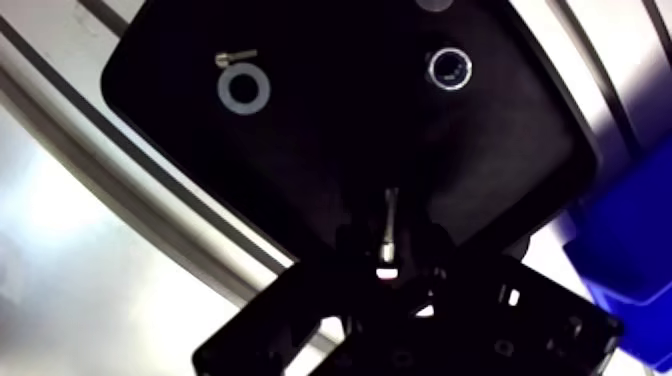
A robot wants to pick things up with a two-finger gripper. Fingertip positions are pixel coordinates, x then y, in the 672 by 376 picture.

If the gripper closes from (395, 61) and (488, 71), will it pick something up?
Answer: Yes

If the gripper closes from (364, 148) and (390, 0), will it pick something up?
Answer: No

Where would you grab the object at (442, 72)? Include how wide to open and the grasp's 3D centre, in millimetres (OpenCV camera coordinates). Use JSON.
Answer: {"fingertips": [[414, 102], [470, 27]], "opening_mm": 40, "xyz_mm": [50, -52, 146]}

